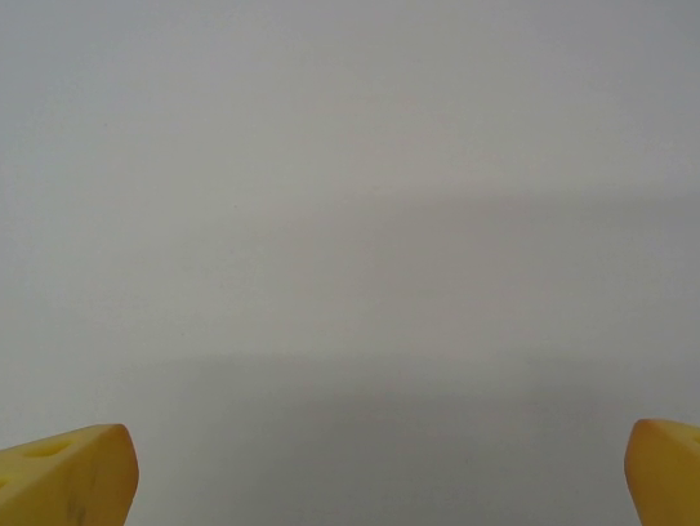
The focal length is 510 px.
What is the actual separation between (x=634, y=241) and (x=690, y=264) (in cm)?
2.1

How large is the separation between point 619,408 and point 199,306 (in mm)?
144

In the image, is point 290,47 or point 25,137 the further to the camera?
point 290,47

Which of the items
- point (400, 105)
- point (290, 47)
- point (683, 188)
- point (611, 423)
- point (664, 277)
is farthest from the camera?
point (290, 47)

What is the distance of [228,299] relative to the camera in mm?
184

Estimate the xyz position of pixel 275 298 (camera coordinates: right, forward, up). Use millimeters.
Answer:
(-27, 183, -13)

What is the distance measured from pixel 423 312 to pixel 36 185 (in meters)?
0.180

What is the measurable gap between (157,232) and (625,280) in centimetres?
18.1

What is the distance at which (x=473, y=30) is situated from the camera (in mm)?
291

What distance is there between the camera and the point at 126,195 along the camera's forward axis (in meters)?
0.221

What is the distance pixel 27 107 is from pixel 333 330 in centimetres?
21.2

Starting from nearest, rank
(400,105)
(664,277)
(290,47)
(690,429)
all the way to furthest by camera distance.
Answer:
(690,429) < (664,277) < (400,105) < (290,47)

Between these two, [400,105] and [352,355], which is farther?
[400,105]

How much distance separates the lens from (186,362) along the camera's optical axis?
170 mm

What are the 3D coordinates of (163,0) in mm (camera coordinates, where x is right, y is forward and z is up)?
(-123, 334, 173)

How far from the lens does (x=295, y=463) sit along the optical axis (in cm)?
14.7

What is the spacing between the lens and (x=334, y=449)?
0.489ft

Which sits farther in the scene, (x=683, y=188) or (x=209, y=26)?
(x=209, y=26)

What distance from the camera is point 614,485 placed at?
13.7cm

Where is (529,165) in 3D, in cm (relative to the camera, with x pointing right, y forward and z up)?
(7.9, 21.8, 4.3)

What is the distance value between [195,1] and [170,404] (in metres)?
0.277

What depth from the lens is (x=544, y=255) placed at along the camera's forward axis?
0.612ft

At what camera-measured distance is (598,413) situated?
0.490 feet
